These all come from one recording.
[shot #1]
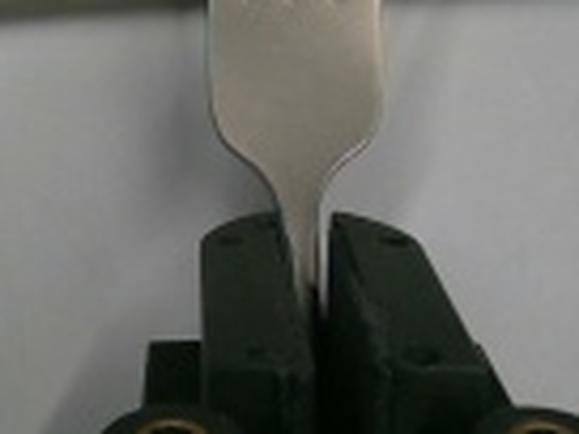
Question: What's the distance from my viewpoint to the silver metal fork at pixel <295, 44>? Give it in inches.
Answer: About 4.5 in

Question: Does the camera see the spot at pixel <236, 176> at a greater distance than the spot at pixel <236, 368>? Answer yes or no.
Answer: Yes

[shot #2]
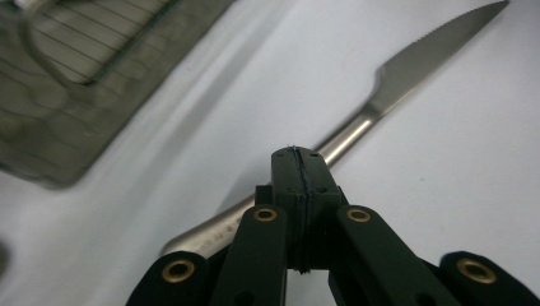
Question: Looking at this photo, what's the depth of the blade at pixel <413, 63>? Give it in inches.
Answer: About 5.9 in

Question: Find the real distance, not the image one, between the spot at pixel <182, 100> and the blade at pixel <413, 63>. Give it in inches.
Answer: About 4.9 in

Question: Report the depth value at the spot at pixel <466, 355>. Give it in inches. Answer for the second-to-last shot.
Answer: About 3.1 in

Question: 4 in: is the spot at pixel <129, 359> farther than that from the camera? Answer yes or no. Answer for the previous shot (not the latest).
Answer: Yes

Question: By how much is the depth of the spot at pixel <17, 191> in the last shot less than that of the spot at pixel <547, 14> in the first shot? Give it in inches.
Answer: 1.8 in

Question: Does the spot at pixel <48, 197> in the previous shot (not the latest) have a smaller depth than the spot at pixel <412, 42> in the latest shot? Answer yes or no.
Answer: Yes

